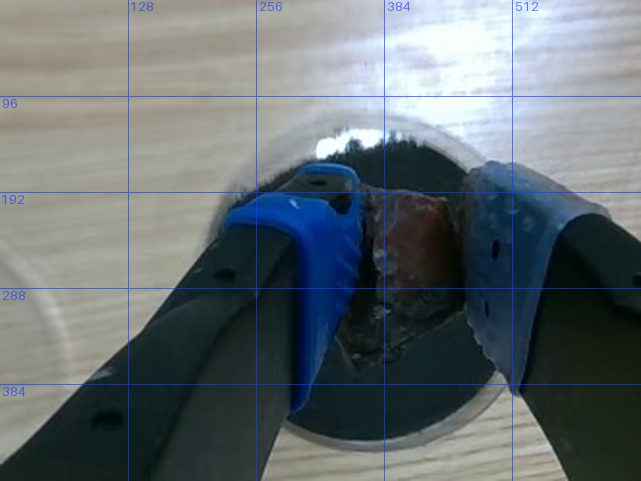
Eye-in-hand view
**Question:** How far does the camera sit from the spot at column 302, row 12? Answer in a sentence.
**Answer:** The estimated depth of the spot at column 302, row 12 from the camera is 0.229 meters.

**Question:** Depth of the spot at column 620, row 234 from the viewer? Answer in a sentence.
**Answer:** From the viewpoint of this photo, the spot at column 620, row 234 is 0.114 meters away.

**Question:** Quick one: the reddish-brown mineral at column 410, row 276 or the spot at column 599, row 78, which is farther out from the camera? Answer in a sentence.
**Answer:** In terms of distance to the camera, between the spot at column 599, row 78 and the reddish-brown mineral at column 410, row 276 the larger belongs to the spot at column 599, row 78.

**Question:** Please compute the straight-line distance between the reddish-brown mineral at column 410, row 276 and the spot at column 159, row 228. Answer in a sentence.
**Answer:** The direct distance between the reddish-brown mineral at column 410, row 276 and the spot at column 159, row 228 works out to 0.093 meters.

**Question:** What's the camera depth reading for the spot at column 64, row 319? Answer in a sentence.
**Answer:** In this image, the depth of the spot at column 64, row 319 is roughly 0.209 meters.

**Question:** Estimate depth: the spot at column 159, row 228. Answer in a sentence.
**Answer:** In camera coordinates, the spot at column 159, row 228 has a depth of 0.215 meters.

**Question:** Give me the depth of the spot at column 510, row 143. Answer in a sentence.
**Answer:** The camera is separated from the spot at column 510, row 143 by 0.227 meters.

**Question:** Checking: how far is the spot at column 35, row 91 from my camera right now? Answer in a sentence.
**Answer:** Measured from the camera, the spot at column 35, row 91 is 0.219 meters away.

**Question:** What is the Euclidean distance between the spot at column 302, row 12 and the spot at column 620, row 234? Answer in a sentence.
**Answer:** Between the spot at column 302, row 12 and the spot at column 620, row 234, the distance is 0.143 meters.

